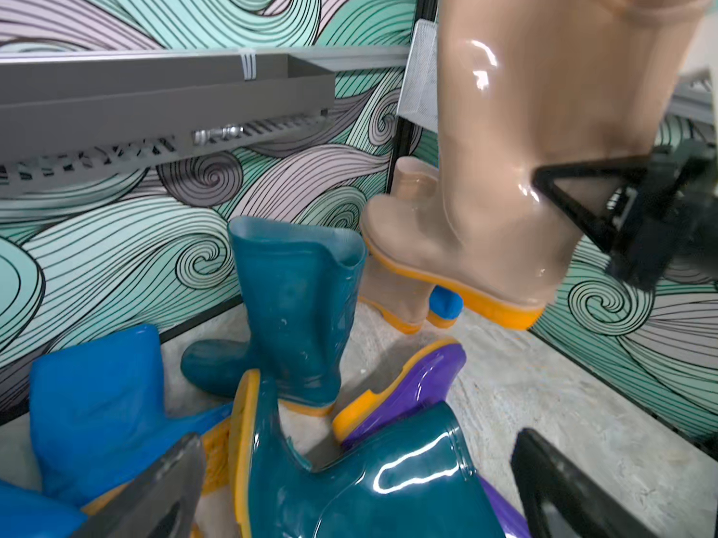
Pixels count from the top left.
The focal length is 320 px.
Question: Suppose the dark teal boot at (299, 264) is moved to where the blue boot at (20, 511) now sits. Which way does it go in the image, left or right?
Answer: left

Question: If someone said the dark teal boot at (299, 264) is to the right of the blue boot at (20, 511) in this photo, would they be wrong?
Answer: no

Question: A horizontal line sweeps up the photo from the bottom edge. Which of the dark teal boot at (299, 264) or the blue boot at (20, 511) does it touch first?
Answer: the blue boot

